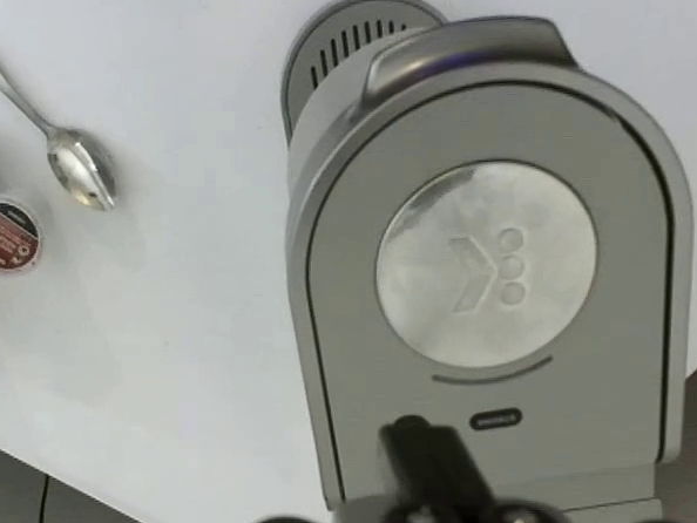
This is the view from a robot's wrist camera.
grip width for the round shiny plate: 62 mm
